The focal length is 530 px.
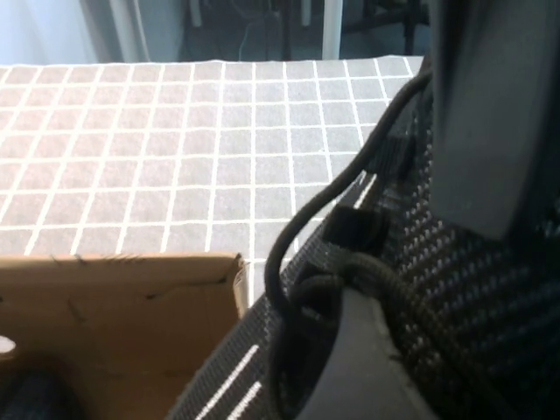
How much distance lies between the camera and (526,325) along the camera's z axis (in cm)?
8.2

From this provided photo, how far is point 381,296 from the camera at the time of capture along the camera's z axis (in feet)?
0.34

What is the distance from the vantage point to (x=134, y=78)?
2.184 feet

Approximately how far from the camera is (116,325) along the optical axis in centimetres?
32.8

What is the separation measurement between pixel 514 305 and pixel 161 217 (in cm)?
43.9

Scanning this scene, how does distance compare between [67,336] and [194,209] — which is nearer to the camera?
[67,336]

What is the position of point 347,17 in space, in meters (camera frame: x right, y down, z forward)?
(0.297, -0.860, 2.240)

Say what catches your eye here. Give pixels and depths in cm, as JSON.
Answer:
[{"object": "box wall", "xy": [123, 306], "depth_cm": 31.5}]

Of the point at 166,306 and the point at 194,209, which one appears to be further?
the point at 194,209

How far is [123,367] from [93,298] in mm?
74

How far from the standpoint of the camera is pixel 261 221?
0.49 meters

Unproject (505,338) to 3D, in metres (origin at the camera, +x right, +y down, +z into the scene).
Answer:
(0.036, 0.018, 0.084)

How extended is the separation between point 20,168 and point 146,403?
316 millimetres

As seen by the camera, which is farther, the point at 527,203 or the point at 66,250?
the point at 66,250

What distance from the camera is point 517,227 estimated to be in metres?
0.08

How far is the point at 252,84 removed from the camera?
2.127 ft

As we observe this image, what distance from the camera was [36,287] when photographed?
302 millimetres
